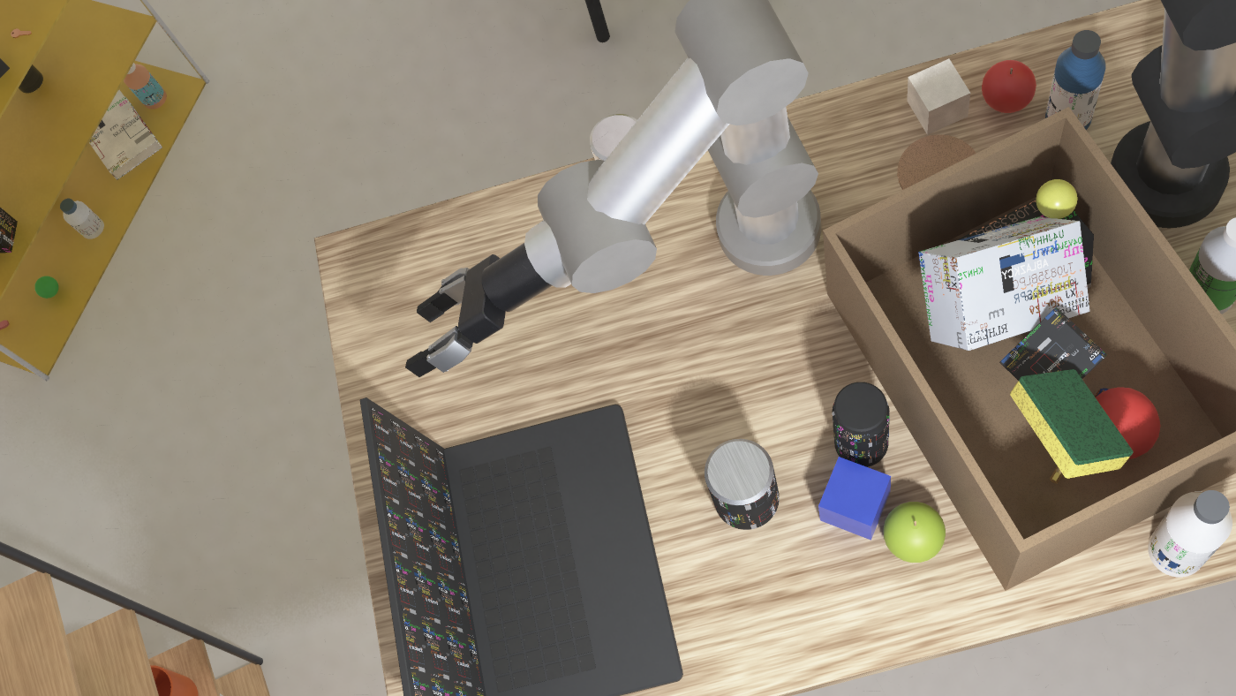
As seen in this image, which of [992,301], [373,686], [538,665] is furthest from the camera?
[373,686]

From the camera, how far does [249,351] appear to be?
2.836m

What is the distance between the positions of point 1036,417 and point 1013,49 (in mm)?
570

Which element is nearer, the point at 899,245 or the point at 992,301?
the point at 992,301

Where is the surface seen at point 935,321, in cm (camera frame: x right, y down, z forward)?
(33.7, -2.9, 151.6)

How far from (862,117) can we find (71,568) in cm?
179.0

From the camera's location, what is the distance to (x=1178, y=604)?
237.0cm

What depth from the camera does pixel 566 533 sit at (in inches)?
64.08

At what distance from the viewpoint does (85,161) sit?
3.068 m

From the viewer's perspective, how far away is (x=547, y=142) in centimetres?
290.3

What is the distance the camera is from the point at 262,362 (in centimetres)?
282.1

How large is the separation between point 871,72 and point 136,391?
1.594 m

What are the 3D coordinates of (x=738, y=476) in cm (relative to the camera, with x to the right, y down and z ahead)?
(12.8, 13.6, 151.8)

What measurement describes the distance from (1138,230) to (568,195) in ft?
1.976

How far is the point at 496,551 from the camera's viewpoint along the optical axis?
163.3 centimetres

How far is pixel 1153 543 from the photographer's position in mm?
1499

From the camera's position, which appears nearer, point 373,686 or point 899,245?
point 899,245
